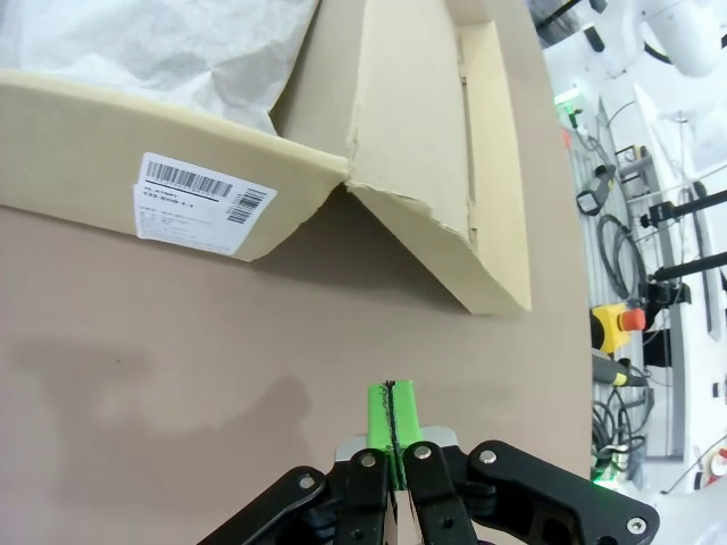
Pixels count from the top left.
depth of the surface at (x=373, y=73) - 152 millimeters
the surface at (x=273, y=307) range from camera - 235 millimeters
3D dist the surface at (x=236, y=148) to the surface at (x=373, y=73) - 68 millimeters
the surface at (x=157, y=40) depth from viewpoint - 143 millimeters
